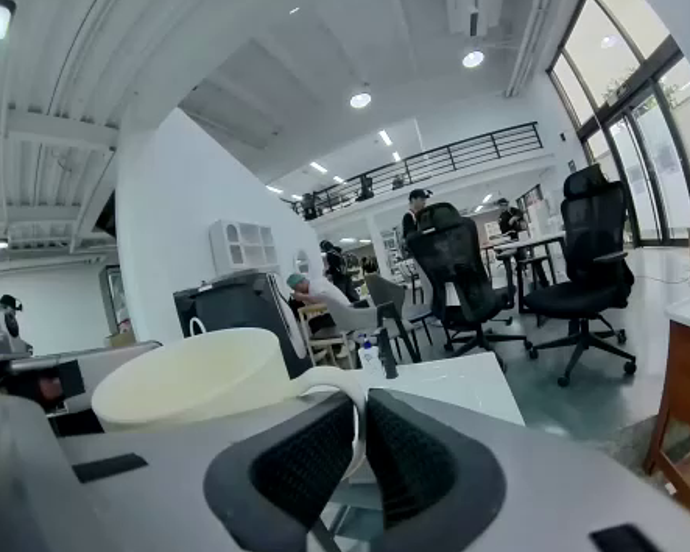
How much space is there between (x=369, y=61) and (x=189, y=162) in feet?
14.81

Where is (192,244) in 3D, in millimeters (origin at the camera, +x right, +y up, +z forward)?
(-1837, 385, 2582)

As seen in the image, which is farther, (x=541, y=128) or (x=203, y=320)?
(x=541, y=128)

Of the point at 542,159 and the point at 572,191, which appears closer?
the point at 572,191

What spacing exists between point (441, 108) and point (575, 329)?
6.13 metres

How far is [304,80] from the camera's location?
467.8 centimetres

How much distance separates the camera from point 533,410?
821 millimetres

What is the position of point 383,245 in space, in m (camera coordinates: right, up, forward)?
(1.078, 0.849, 6.453)

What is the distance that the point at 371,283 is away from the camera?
1.83m

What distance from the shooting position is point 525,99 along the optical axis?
4022 mm

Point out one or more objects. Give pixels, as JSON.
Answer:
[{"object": "cup", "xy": [197, 375]}]

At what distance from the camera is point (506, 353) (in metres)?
1.44

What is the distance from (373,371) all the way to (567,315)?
3.340 feet

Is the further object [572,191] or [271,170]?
[271,170]

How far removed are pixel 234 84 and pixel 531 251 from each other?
657.9 cm

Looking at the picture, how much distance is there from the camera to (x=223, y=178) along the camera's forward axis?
3353 millimetres

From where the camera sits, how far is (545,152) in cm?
399.6

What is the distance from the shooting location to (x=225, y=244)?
2.79 metres
